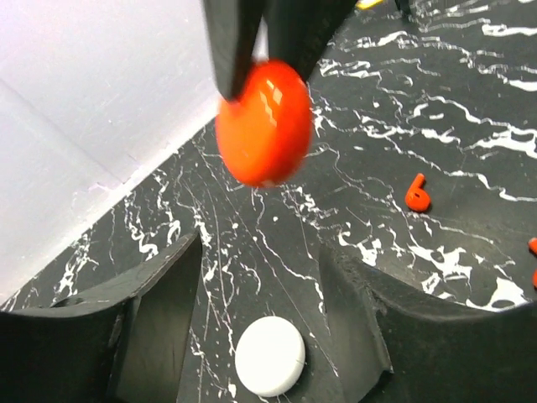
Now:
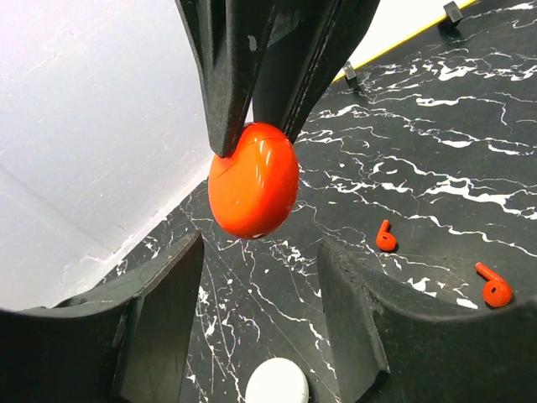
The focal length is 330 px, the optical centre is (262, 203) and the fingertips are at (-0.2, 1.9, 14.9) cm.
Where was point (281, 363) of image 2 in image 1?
[279, 324]
